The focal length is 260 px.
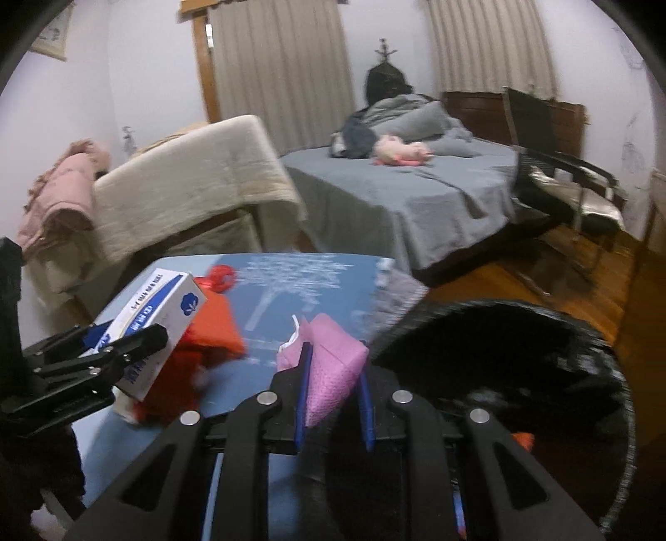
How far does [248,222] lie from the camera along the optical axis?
6.606 feet

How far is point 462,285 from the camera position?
3.497ft

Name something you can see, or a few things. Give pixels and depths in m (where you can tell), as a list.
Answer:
- wooden floor (583, 291)
- black bin bag (499, 357): 0.271 m
- folded pink face mask (333, 374): 0.101 m

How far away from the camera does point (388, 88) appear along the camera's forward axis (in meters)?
2.245

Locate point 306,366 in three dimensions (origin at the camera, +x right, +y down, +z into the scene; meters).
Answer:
(-0.011, 0.033, 0.098)

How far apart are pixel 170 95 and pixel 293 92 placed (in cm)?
128.2

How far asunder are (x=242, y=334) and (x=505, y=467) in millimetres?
321

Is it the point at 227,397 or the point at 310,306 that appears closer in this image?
the point at 227,397

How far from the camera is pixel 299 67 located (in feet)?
6.394

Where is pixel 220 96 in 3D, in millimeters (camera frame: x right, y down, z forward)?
(-1111, -1845, 1836)

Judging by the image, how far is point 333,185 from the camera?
3.588ft

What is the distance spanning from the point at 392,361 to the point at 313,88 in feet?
9.470

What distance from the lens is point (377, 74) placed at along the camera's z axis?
7.218 feet

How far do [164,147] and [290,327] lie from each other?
647mm

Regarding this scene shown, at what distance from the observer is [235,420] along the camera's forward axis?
0.207 ft

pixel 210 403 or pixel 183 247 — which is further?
pixel 183 247

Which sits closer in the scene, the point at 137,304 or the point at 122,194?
the point at 137,304

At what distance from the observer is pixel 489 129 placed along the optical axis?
75.45 inches
